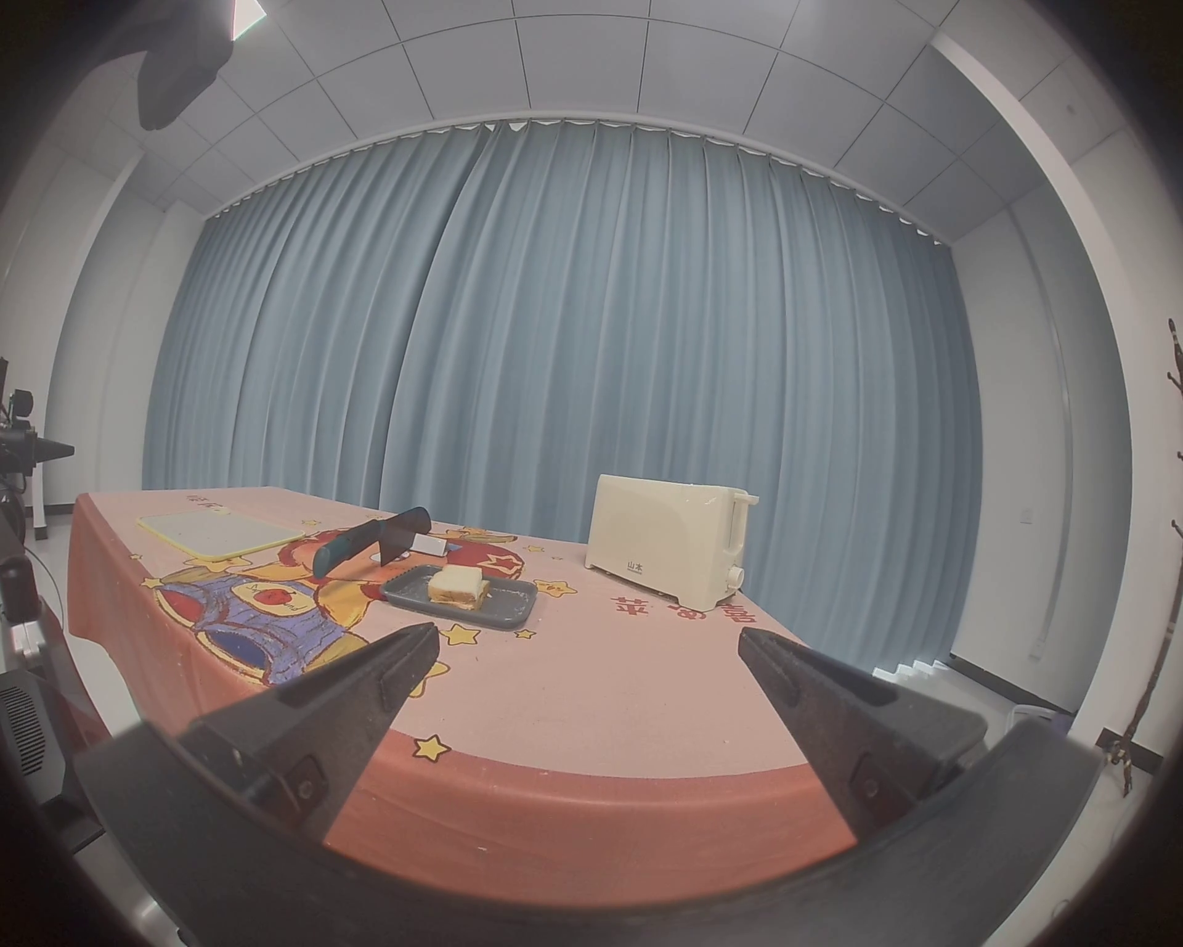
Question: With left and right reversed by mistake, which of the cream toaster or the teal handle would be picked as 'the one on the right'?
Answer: the teal handle

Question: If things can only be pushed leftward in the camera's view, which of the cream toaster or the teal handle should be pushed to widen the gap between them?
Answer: the teal handle

